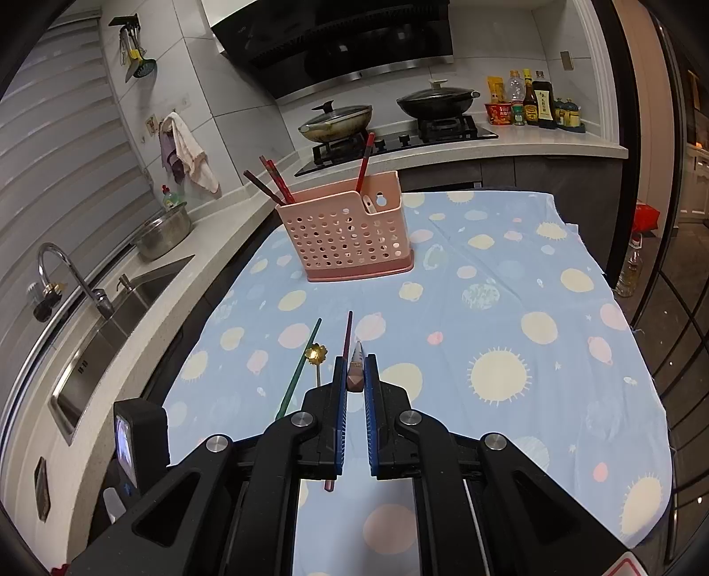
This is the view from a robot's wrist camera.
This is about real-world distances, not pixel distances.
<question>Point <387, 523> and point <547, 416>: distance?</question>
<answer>6.9 inches</answer>
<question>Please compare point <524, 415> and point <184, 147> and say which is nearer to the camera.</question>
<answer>point <524, 415></answer>
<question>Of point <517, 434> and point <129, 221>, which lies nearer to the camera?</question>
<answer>point <517, 434></answer>
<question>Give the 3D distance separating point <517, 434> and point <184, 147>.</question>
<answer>46.3 inches</answer>
